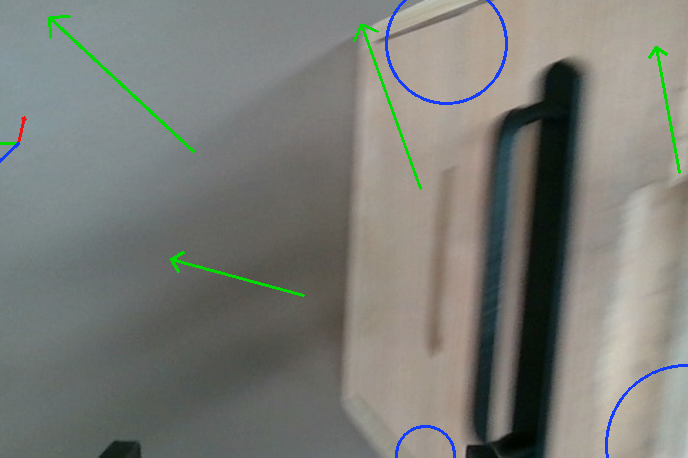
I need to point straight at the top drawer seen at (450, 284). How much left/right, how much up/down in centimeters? 7.8 to the right; 0.4 up
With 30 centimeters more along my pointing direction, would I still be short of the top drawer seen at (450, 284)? No
